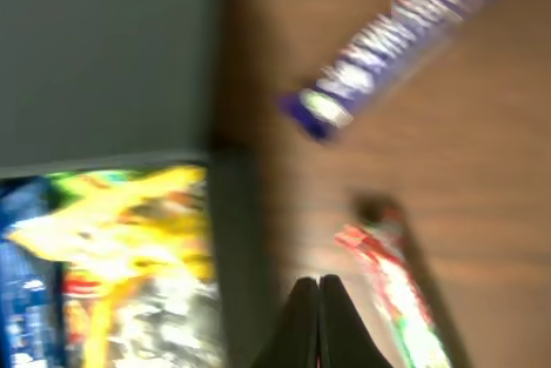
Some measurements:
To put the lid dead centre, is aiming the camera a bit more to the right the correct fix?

no

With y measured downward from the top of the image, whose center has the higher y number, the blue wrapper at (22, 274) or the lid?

the blue wrapper

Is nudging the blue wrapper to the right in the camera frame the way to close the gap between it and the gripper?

yes

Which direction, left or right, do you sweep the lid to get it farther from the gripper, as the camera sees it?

left

